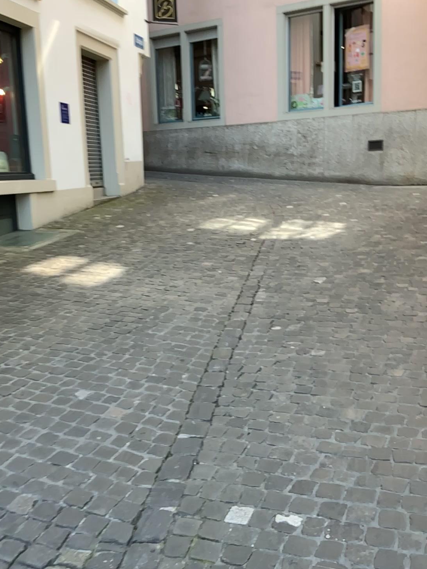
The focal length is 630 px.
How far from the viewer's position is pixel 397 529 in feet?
6.85

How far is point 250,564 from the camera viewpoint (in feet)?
6.59

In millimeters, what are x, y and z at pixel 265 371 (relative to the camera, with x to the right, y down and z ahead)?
(286, 481, 3474)

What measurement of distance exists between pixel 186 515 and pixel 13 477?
752 millimetres

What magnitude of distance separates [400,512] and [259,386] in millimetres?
1217

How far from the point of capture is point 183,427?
2.93 metres

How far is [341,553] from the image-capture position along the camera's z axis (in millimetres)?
2010

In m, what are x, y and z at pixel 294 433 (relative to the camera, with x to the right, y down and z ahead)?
(0.36, 0.65, 2.78)

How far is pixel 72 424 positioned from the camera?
2950 millimetres

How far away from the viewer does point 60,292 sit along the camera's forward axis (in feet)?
16.4

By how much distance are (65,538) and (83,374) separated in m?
1.36

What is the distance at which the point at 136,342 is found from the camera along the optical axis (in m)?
3.97

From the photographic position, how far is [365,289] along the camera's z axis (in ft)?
15.7

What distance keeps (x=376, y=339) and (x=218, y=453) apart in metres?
1.50

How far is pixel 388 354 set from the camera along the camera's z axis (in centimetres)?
353

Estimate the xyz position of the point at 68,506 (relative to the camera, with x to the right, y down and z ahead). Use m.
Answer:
(-0.54, 0.83, 2.36)
